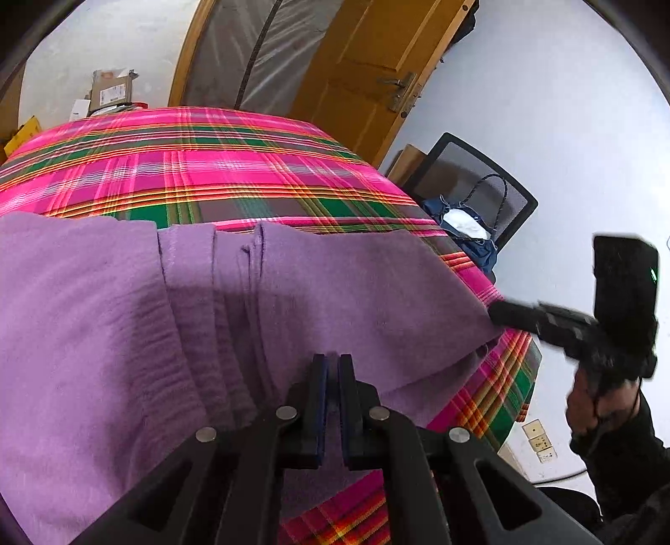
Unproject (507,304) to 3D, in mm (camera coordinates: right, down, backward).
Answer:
(126, 21, -156)

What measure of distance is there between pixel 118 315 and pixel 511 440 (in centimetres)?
133.4

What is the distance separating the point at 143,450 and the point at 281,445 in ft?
0.216

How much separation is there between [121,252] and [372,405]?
0.465 feet

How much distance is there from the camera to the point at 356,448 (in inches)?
2.48

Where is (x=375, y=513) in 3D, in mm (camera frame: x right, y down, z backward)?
(21, 121, -86)

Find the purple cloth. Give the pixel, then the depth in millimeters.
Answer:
(125, 327), 82 millimeters

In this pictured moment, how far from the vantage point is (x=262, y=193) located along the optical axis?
25.4 cm

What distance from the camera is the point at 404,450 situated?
57 mm

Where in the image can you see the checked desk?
(210, 167)

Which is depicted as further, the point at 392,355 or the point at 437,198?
the point at 437,198

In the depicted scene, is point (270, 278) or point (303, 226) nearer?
point (270, 278)

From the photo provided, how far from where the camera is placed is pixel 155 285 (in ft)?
0.334

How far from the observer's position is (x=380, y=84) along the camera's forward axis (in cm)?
83.2

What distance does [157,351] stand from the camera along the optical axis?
8.5cm

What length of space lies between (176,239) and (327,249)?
105 millimetres

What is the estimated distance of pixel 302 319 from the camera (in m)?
0.139

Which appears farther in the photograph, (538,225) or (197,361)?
(538,225)

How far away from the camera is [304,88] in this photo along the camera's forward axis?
137.0 cm
